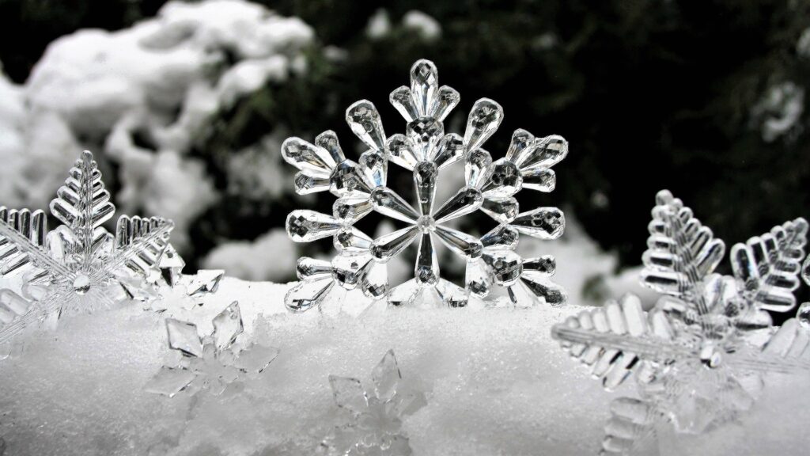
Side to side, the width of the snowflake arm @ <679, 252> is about 1.0 in.
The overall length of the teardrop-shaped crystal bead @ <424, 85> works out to 0.8 in.
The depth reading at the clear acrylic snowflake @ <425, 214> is 14.4 in.
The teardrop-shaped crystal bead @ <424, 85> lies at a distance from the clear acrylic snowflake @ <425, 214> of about 1.8 in.
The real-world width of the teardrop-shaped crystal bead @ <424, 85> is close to 0.4 in.
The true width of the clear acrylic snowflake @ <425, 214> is 3.8 in.
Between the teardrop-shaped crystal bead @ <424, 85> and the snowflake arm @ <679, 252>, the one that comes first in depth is the snowflake arm.
